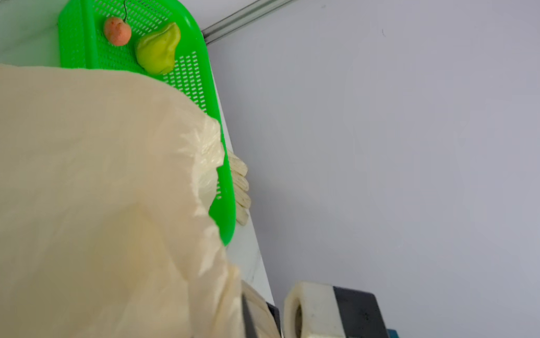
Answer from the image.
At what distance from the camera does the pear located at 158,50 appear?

Approx. 540mm

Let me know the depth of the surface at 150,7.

Approx. 518mm

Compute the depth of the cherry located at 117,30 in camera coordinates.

Approx. 487mm

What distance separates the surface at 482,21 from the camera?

Approx. 694mm

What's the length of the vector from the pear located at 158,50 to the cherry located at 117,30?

Approx. 74mm

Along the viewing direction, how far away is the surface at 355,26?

Approx. 766mm

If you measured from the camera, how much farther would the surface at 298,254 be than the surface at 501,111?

Approx. 167mm

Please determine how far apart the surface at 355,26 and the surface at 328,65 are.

Approx. 94mm

